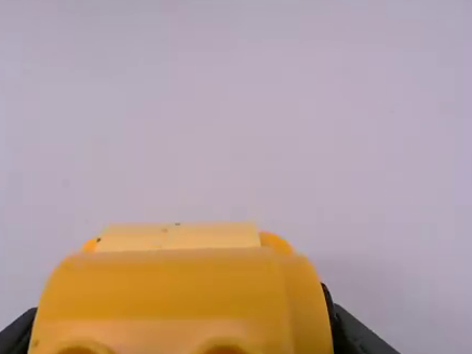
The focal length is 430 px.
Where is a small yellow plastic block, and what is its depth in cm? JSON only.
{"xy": [176, 326], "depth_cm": 6.5}
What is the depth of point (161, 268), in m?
0.073
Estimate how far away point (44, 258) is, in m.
0.126
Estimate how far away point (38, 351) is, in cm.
6.6
